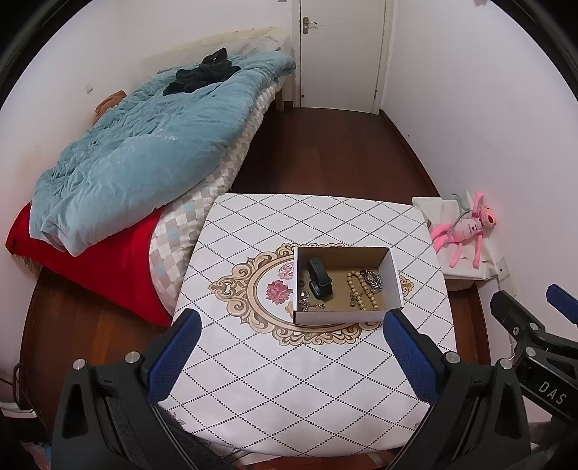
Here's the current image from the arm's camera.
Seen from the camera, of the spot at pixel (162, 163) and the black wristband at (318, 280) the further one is the spot at pixel (162, 163).
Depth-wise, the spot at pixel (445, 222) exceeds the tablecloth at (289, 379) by 49.9 cm.
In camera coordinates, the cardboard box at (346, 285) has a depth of 40.5 cm.
